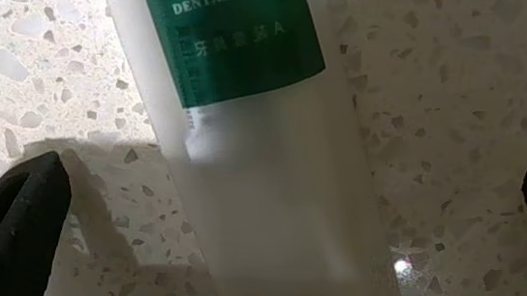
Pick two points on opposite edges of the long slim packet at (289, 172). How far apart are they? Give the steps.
Physical span ≈ 3.8 cm
Endpoints: (186, 213), (362, 144)
Apparent span = √((362 − 186)² + (213 − 144)²) = 189 px
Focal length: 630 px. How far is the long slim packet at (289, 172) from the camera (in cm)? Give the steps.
Depth = focal length × physical span ÷ apparent span = 630 × 3.8 ÷ 189 = 12.7 cm
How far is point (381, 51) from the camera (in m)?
0.119
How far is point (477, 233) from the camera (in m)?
0.135
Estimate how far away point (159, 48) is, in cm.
11.4
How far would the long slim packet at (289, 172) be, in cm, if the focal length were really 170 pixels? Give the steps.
Depth = focal length × physical span ÷ apparent span = 170 × 3.8 ÷ 189 = 3.4 cm
